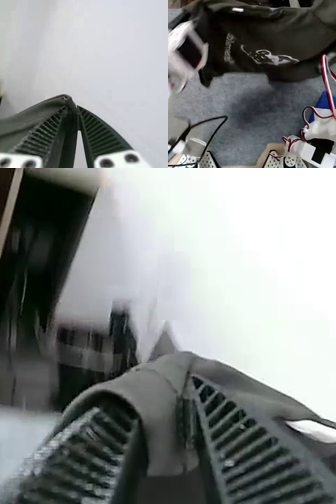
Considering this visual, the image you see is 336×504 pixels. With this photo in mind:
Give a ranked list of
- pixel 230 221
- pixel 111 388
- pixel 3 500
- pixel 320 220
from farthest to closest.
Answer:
pixel 230 221
pixel 320 220
pixel 111 388
pixel 3 500

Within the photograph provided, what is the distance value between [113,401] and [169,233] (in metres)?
1.164

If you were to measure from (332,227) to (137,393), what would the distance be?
0.789m

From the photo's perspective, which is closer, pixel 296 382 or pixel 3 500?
pixel 3 500

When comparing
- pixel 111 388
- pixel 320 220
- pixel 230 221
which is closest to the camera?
pixel 111 388

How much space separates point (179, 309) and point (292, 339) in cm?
38.2

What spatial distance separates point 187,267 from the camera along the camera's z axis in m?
1.192

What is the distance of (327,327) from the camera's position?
84.2 cm

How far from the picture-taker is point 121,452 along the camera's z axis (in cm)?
9.9

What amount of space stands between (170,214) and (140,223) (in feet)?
0.464

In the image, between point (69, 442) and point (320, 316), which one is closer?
point (69, 442)

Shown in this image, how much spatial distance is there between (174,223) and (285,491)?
1.186m

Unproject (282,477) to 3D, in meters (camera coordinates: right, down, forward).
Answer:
(0.020, 0.025, 0.088)

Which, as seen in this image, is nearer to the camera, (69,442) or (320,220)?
(69,442)

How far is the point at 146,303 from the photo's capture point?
135.4cm

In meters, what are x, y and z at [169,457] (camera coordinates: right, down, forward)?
(0.000, 0.029, 0.122)

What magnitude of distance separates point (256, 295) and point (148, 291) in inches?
16.82

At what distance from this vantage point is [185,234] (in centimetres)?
119.1

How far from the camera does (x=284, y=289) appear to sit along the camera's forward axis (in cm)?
92.9

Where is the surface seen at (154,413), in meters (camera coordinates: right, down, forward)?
(-0.003, 0.018, 0.116)

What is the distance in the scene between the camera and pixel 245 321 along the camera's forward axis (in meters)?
1.022

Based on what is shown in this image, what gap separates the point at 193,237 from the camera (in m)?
1.167

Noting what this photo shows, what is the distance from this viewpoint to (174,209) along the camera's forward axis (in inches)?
48.19
